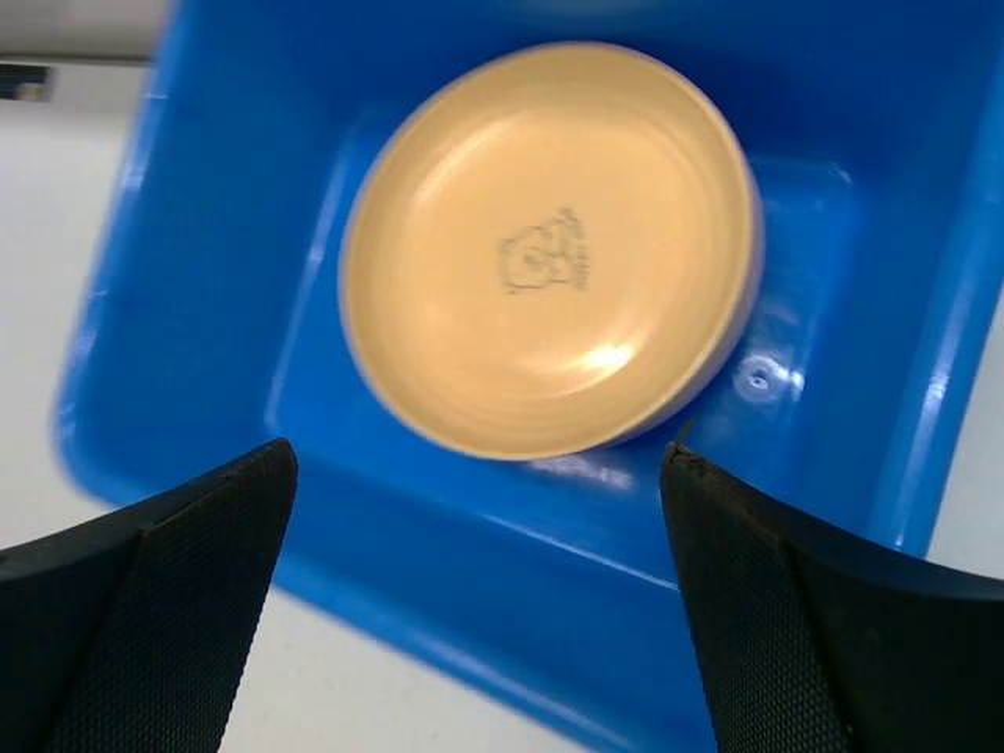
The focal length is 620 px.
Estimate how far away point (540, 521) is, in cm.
34.8
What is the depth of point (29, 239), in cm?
54.6
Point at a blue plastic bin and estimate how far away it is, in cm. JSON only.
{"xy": [521, 576], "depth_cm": 31.2}
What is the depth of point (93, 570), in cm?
7.6
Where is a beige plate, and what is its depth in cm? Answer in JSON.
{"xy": [552, 254], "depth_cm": 29.8}
